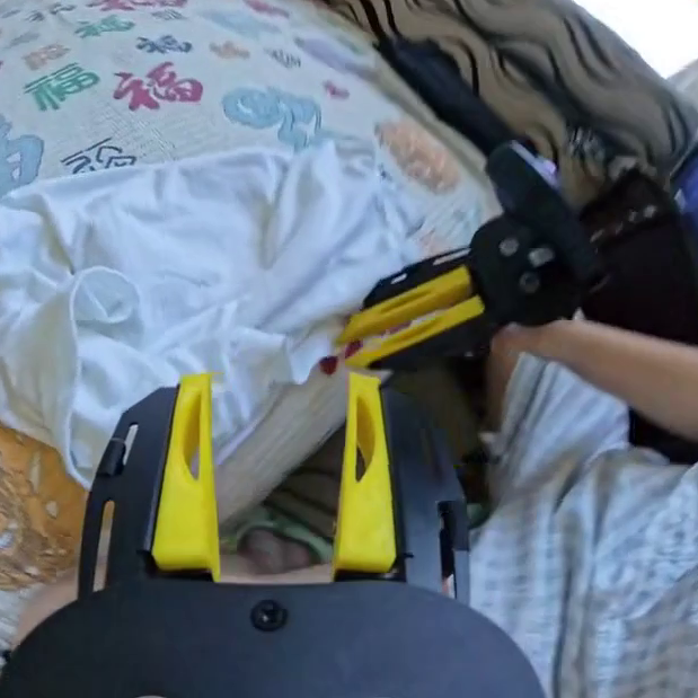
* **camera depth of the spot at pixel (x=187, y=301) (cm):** 23.7
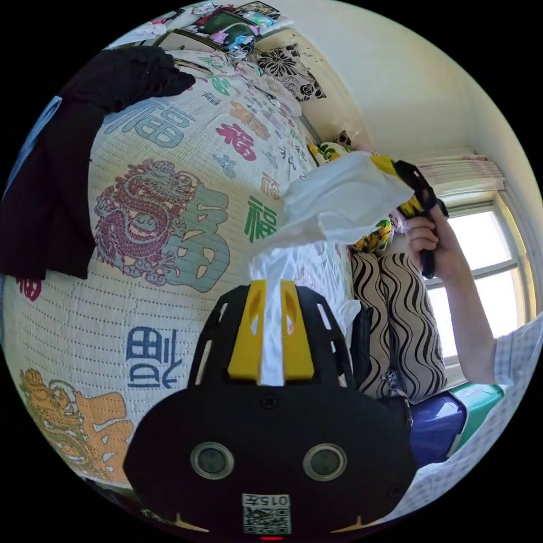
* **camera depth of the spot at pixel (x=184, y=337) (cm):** 16.5
